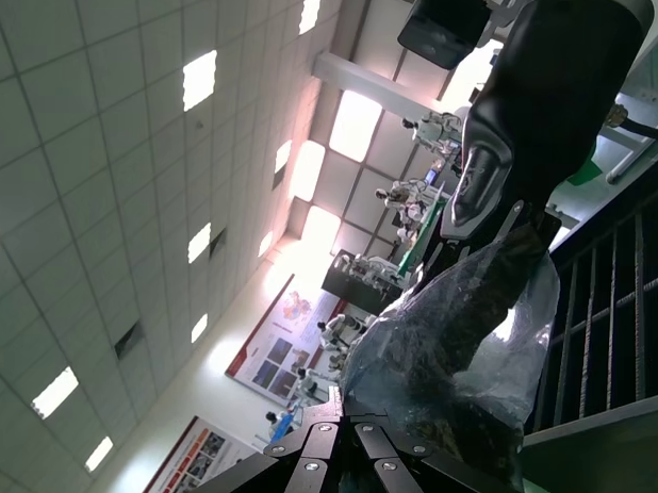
**So how far away from us is the spot at (234, 122) in this picture?**
5.72 m

**Does the camera see the spot at (53, 80) from a shorter distance than the spot at (71, 235)? Answer yes or no.**
yes

**What distance is the spot at (68, 483) from the camera at?**
6.06 m

**Which is closer to where the photo was taken from, the spot at (284, 333) or the spot at (136, 392)?**
the spot at (136, 392)

**Depth estimate for the spot at (142, 337), please.**
6.12 m

**Give an estimate of the distance between the spot at (68, 483) and the spot at (53, 80).**
5.91 m

**how far is it the spot at (234, 122) to the spot at (71, 235)**
2.69 m

